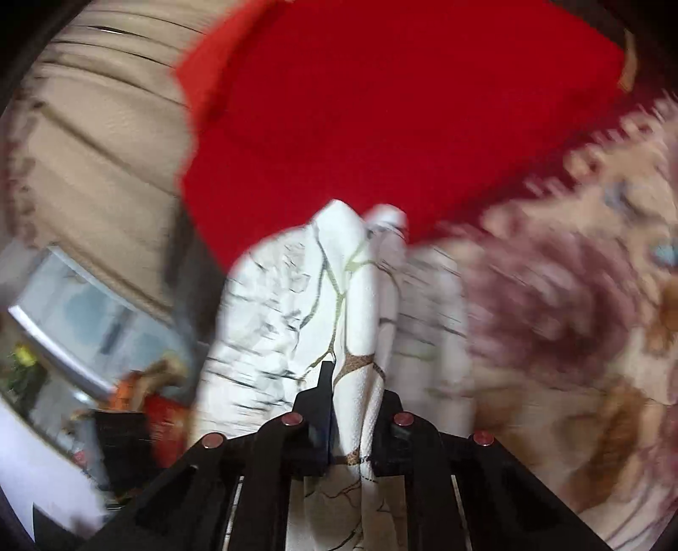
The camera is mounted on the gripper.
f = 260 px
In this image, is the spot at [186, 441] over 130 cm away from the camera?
No.
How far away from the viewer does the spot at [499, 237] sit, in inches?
About 6.6 in.
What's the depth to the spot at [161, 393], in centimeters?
Roughly 68.3 cm from the viewpoint.
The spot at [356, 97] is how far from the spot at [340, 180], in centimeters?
Close to 12.2 cm.
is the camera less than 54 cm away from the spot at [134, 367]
No.
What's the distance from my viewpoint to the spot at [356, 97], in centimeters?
I'd estimate 27.0 cm.
